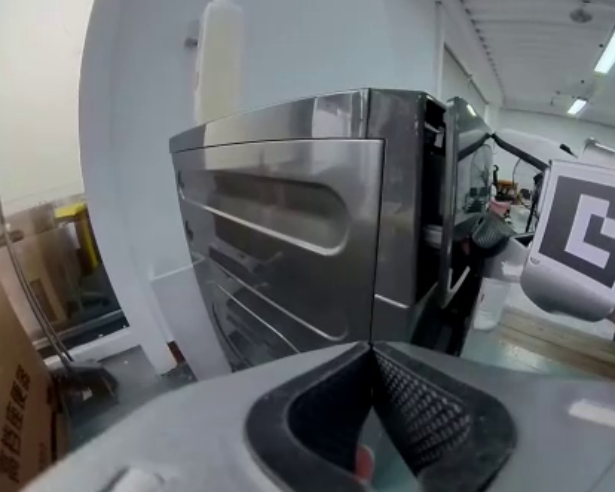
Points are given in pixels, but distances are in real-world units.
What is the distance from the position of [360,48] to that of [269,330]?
1.377 metres

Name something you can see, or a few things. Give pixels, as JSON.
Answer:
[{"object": "pale bottle", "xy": [223, 43]}]

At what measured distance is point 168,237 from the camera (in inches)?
30.79

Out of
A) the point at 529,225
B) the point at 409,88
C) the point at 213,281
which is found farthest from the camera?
the point at 529,225

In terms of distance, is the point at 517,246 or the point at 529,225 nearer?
the point at 517,246

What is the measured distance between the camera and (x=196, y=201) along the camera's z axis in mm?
352

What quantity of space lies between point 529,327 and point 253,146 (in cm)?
173.6

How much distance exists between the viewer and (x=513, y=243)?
0.097 m

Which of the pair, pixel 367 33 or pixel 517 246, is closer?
pixel 517 246

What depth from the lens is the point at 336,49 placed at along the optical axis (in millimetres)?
871

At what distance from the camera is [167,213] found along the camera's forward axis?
0.756 m

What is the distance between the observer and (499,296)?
34.04 inches

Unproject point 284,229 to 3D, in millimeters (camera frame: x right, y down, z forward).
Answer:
(-21, -14, 203)

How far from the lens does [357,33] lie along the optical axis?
0.891m

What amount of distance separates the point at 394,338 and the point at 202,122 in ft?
1.262

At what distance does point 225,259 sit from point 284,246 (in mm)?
154

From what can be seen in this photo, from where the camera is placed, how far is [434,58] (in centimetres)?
138.8

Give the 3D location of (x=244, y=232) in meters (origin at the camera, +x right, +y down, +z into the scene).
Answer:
(-0.072, -0.015, 0.261)
